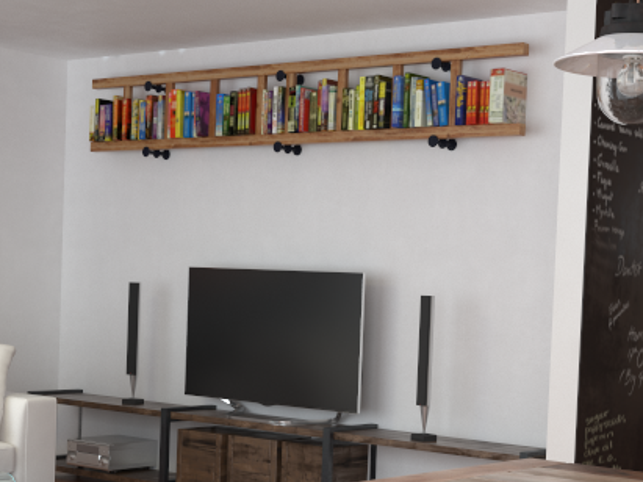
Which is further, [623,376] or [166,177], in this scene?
[166,177]

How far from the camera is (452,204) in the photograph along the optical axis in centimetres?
678

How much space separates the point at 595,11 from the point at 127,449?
376 cm

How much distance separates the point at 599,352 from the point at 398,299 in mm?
1441

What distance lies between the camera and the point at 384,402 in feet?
22.9

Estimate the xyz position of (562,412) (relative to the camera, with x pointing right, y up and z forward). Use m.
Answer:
(1.00, -0.71, 5.69)

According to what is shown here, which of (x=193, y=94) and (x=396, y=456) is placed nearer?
(x=396, y=456)

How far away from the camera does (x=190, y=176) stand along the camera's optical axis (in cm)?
798

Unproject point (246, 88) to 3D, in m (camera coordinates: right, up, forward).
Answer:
(-0.39, 0.80, 7.51)

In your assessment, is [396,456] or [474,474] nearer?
[474,474]

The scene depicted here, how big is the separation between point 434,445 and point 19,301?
3.18 m

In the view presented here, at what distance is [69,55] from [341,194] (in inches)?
87.7

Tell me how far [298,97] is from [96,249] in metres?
1.92

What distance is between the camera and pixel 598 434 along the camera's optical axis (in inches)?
228

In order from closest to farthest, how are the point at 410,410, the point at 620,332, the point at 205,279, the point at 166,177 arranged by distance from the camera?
the point at 620,332, the point at 410,410, the point at 205,279, the point at 166,177

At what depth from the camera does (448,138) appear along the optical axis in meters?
6.66

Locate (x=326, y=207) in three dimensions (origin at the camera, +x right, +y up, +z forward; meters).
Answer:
(0.03, 0.17, 7.31)

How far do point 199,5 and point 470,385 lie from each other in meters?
2.23

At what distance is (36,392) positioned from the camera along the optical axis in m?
8.25

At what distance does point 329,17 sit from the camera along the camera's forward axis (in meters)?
6.91

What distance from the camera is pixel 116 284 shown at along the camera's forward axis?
835 centimetres

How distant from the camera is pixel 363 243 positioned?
713cm

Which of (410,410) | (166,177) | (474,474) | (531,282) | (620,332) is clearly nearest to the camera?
(474,474)
